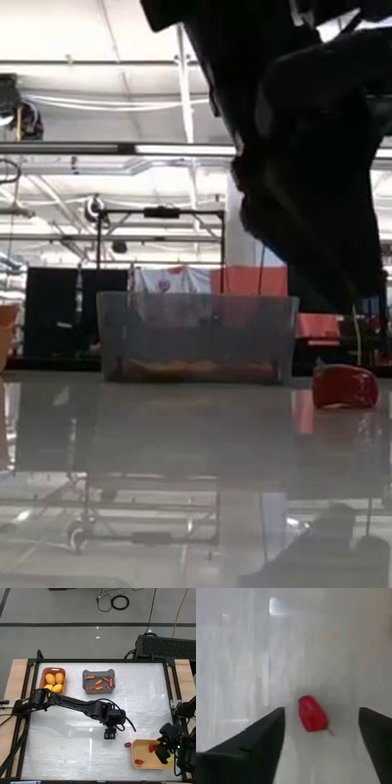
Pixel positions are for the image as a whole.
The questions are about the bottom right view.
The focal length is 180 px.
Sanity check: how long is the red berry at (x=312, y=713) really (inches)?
1.4 in

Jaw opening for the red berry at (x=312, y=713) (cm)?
2.5 cm

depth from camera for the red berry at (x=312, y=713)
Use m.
0.162 m

